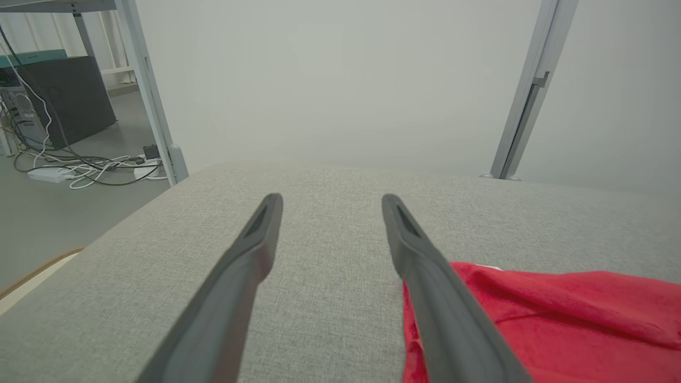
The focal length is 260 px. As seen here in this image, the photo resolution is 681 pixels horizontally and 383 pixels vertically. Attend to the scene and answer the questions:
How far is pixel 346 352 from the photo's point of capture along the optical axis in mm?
176

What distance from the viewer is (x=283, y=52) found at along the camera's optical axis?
0.690 metres

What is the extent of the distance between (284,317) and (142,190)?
1278 millimetres

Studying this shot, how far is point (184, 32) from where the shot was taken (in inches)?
28.44

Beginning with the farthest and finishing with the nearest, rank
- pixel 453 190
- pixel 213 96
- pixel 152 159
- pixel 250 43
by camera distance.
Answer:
pixel 152 159 > pixel 213 96 > pixel 250 43 > pixel 453 190

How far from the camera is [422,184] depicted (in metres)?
0.398

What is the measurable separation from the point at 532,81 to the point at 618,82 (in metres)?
0.178

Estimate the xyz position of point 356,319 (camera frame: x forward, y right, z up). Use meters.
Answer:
(0.196, 0.013, -0.105)

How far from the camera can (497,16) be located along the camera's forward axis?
552mm

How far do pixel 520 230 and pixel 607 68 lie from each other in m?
0.556

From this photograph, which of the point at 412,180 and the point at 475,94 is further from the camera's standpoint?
the point at 475,94

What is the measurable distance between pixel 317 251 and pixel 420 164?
0.562 metres

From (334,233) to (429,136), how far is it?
0.521 m

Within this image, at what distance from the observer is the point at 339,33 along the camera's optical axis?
637mm

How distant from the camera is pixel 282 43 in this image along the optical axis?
2.225ft

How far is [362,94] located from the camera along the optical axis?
2.276ft

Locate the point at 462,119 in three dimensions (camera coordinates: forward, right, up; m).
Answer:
(0.668, 0.312, 0.157)

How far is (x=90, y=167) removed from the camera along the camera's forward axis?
136.7 cm

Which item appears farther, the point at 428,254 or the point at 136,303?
the point at 136,303

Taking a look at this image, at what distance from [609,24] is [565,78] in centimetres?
12.4

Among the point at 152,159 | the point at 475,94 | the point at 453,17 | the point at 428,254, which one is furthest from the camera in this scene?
the point at 152,159

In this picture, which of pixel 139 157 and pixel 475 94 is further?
pixel 139 157

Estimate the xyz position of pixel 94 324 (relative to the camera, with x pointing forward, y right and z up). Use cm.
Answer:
(19.6, -19.4, -11.4)
